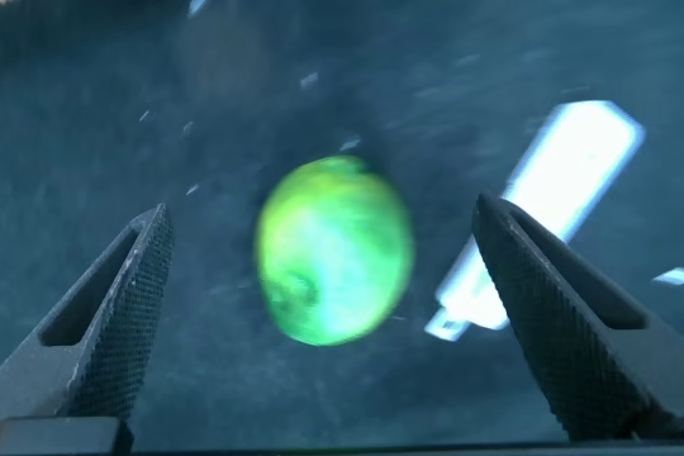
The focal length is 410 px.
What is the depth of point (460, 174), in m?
0.213
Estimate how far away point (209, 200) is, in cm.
19.7
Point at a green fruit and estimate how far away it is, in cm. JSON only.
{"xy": [336, 234], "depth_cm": 14.9}
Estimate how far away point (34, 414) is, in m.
0.069
